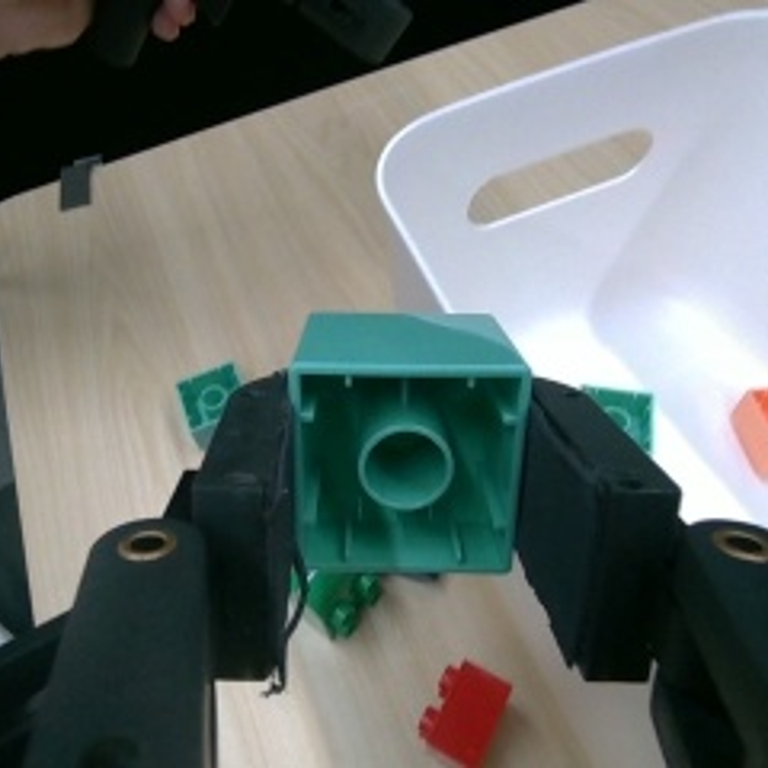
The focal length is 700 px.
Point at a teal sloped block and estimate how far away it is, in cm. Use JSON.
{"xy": [411, 523], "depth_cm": 10.7}
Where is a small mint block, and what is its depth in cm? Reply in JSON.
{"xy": [203, 392], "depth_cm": 34.1}
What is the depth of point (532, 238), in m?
0.30
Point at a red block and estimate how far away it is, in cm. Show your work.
Pixel: (459, 728)
Edge pixels: (444, 703), (495, 729)
Span in pixels = sqrt((495 - 444)^2 + (729 - 703)^2) = 57 px
True span ≈ 1.9 cm
Distance = focal length * true span / span in pixels = 700 * 1.9 / 57 = 23.3 cm
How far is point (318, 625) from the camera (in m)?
0.29
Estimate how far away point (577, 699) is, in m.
0.26
